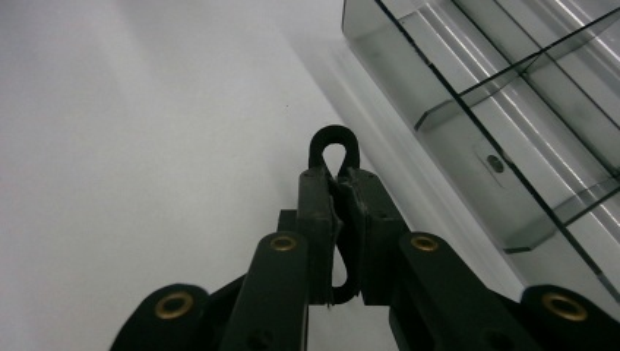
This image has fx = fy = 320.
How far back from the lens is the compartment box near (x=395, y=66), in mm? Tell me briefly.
The compartment box near (x=395, y=66) appears at a camera distance of 127 millimetres.

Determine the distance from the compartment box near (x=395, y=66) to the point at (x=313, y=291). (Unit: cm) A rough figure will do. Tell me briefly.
The Euclidean distance from the compartment box near (x=395, y=66) to the point at (x=313, y=291) measures 9 centimetres.

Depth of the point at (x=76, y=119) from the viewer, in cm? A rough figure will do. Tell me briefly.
From the lens, the point at (x=76, y=119) is about 15 centimetres away.

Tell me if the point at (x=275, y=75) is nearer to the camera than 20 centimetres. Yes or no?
Yes

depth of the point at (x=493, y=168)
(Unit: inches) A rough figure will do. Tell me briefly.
From where the picture was taken, the point at (x=493, y=168) is about 4 inches away.

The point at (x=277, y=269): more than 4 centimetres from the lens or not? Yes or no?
Yes

